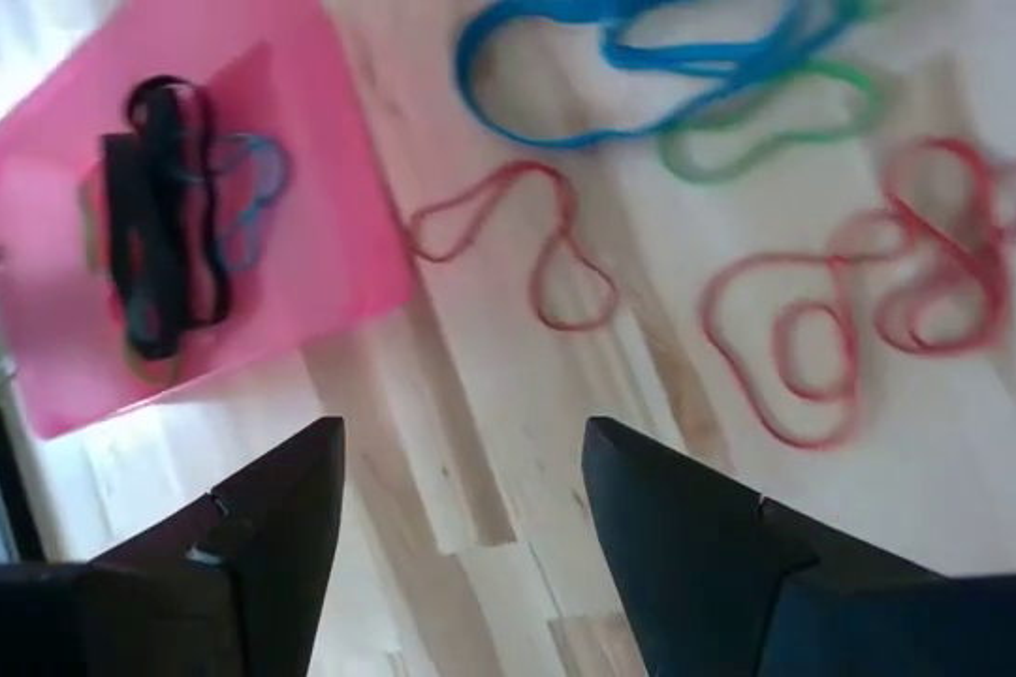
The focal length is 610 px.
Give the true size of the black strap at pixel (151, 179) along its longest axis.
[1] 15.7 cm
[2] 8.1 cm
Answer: [1] 15.7 cm
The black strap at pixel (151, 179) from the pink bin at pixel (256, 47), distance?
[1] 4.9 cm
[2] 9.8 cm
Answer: [2] 9.8 cm
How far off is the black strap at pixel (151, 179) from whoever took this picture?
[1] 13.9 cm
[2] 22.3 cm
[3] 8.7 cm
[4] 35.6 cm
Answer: [4] 35.6 cm
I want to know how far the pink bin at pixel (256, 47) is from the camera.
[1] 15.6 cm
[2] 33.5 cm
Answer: [2] 33.5 cm
